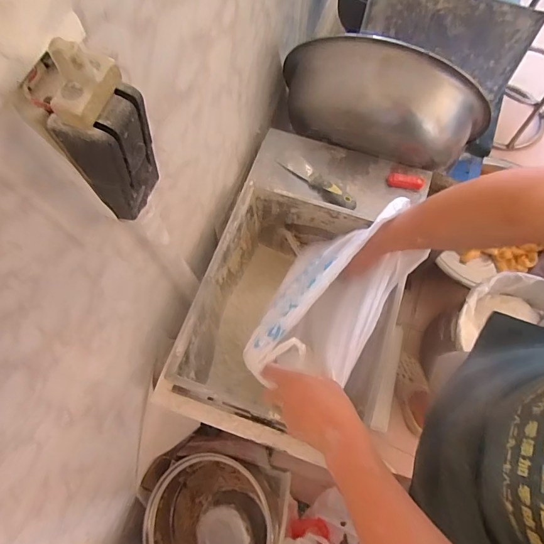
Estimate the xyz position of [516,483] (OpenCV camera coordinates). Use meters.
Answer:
(0.237, 0.205, 0.378)

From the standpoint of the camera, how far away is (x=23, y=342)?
369 mm

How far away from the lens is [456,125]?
0.758m

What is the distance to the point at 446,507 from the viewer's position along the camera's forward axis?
518mm

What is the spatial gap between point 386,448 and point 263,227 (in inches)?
34.01

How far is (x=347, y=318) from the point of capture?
69.4 cm

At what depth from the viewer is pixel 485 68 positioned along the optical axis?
2.760ft

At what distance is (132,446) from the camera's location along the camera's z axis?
2.492ft

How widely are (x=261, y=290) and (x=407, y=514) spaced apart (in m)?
0.581

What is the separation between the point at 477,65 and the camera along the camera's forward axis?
81.0 cm

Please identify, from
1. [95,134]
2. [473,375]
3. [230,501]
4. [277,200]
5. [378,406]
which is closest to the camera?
[95,134]

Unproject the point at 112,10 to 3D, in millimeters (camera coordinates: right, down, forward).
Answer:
(-136, -223, 333)

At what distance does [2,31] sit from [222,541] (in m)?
0.927

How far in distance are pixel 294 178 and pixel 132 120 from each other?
0.555m

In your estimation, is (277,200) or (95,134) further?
(277,200)

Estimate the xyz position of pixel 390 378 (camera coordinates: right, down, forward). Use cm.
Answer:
(39.1, 35.2, 129.1)

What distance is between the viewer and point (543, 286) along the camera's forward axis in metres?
1.101

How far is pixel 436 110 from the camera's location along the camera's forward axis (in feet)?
2.407

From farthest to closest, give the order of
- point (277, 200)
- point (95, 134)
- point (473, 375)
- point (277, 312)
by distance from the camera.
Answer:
point (277, 200) > point (473, 375) > point (277, 312) > point (95, 134)

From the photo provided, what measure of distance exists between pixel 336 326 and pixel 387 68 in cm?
45.5

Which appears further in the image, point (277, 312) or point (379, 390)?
point (379, 390)

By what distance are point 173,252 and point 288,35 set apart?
0.566m

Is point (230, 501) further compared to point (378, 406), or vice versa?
point (378, 406)
